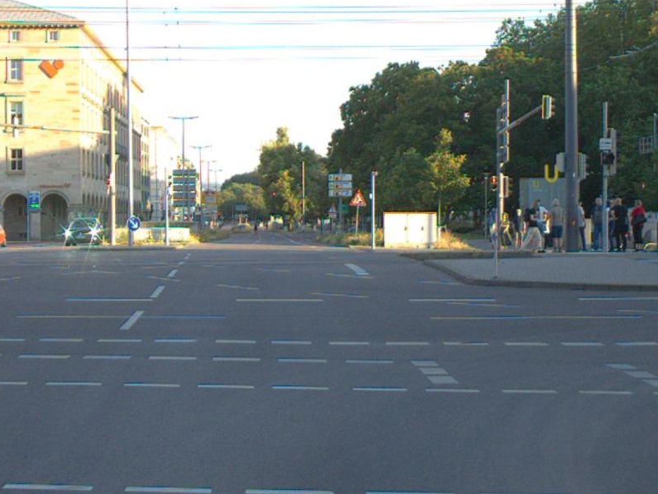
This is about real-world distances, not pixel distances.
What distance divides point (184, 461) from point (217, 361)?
18.2ft

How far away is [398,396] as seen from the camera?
11786 millimetres

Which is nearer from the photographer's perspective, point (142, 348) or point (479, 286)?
point (142, 348)

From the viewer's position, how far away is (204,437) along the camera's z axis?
948 centimetres

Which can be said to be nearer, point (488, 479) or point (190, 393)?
point (488, 479)

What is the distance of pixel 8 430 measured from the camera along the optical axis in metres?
9.65

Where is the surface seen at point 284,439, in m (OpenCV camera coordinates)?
(-0.32, 1.30, 9.57)

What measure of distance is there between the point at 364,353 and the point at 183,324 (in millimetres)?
3850

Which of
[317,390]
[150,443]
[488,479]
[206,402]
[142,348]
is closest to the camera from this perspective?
[488,479]

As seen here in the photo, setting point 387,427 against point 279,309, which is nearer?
point 387,427

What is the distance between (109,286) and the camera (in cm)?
2629

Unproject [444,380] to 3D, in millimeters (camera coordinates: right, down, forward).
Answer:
(1107, 1210, 12965)

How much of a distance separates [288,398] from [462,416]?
1.55 metres

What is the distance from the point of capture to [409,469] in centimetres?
853

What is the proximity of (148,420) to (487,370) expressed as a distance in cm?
456

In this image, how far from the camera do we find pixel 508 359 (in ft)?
48.4

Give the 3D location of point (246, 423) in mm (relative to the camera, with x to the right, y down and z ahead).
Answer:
(-626, 1267, 10177)

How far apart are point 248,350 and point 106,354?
5.34ft

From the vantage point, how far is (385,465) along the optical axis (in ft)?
28.5

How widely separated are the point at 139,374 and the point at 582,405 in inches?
164

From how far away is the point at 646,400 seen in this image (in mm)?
11793

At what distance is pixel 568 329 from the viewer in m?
17.9

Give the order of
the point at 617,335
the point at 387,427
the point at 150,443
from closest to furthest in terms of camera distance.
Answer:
1. the point at 150,443
2. the point at 387,427
3. the point at 617,335
